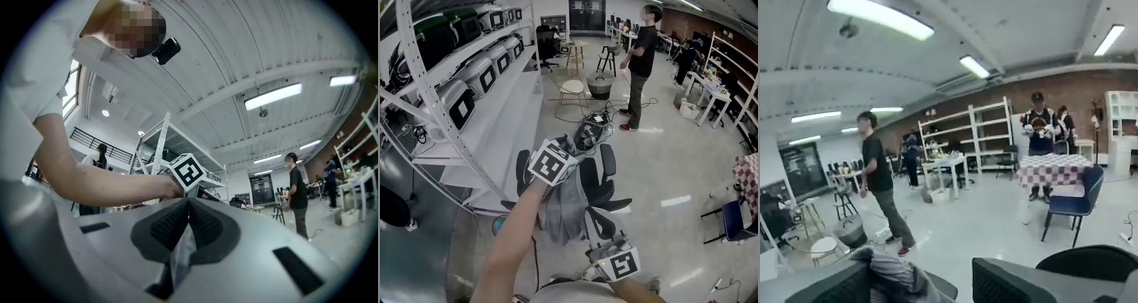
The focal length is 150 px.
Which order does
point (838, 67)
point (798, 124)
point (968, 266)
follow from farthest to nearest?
point (798, 124), point (838, 67), point (968, 266)

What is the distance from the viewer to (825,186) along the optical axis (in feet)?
14.71

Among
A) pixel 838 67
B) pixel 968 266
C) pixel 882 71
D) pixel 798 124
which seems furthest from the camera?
pixel 798 124

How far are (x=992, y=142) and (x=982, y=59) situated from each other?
2.26m

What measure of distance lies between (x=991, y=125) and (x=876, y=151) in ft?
12.53

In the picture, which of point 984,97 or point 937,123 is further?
point 937,123

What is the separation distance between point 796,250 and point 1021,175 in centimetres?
389.7

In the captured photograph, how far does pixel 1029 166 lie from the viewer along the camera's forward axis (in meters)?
1.62

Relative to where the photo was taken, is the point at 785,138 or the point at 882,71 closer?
the point at 882,71

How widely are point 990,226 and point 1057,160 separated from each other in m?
1.25

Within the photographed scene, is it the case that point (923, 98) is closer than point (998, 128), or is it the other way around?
point (998, 128)

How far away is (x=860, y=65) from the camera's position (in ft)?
7.97

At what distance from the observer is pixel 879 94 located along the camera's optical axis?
152.66 inches

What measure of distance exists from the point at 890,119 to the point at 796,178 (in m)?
4.18

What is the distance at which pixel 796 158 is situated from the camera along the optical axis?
381.0 centimetres

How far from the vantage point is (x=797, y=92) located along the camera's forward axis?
2.12 meters

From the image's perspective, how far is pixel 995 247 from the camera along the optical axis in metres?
1.57

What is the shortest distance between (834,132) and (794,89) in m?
3.00

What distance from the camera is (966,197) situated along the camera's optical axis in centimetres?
316.4

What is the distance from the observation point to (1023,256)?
1362mm

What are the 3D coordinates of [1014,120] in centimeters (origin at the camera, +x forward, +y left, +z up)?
(391.6, -167.5, 81.9)

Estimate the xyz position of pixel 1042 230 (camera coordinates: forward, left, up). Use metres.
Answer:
(1.705, -1.276, -0.967)

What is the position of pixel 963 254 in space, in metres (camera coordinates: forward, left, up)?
(1.518, -0.215, -1.188)
